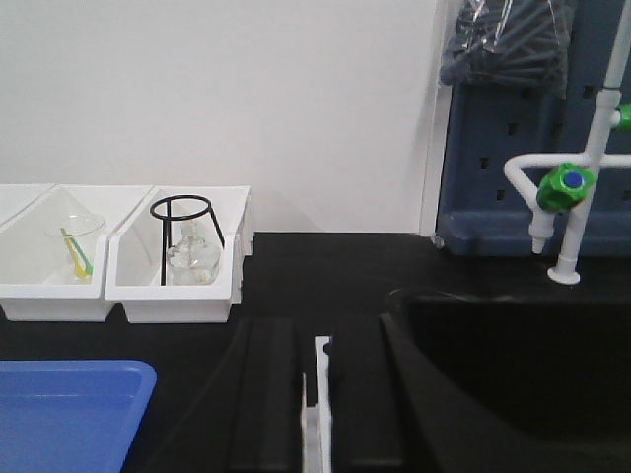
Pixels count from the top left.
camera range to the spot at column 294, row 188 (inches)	33
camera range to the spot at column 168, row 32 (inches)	29
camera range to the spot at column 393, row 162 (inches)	32
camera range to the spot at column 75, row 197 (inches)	31
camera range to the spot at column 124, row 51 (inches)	30
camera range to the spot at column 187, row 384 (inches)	21
